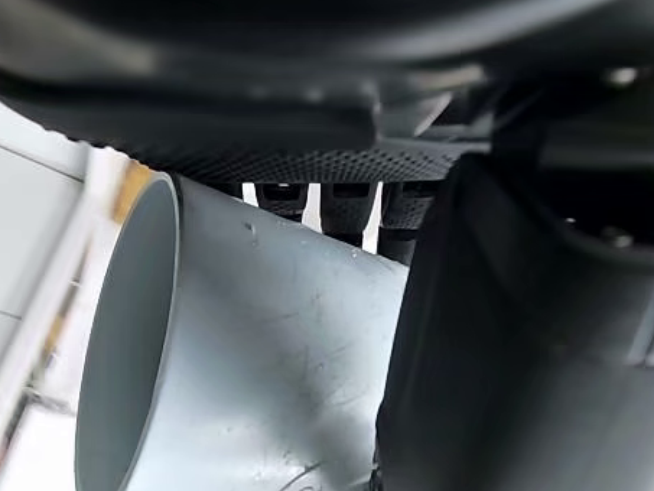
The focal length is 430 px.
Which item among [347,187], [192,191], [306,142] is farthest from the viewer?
[347,187]

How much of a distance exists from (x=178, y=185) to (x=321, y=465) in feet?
0.221

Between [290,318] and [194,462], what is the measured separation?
3.4cm

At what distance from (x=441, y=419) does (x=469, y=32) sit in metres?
0.046

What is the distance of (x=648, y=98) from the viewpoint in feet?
0.163

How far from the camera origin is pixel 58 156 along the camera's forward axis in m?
1.124

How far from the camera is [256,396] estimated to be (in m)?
0.082

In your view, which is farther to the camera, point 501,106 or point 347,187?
point 347,187

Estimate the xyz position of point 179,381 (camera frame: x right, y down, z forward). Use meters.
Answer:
(-0.026, 0.024, 0.073)

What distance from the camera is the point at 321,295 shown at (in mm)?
97

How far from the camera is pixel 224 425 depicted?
7.9cm

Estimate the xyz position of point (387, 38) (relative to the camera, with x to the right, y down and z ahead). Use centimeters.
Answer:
(0.6, -2.1, 4.7)

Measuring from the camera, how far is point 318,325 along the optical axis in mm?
92

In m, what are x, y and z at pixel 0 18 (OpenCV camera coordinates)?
(-0.034, -0.024, 0.046)

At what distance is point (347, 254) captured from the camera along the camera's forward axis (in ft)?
0.360

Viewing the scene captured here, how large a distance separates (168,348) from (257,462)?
3.2 cm

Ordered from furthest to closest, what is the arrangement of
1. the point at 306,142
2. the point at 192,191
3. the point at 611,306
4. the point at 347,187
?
the point at 347,187 > the point at 192,191 > the point at 306,142 > the point at 611,306

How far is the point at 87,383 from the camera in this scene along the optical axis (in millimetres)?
123

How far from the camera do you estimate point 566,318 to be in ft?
0.146

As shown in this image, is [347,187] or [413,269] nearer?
[413,269]

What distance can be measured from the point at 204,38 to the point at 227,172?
0.043 meters

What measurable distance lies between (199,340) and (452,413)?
0.148ft
